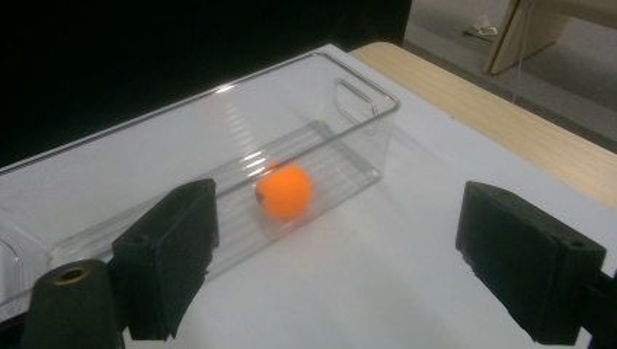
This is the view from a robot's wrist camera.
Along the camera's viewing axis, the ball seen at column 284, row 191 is 0.212 m out.
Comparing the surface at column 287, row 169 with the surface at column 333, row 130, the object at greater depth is the surface at column 333, row 130.
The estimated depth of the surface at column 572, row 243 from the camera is 0.064 m.
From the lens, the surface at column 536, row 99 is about 1.416 m away.
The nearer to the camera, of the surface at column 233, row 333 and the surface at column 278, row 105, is the surface at column 233, row 333.
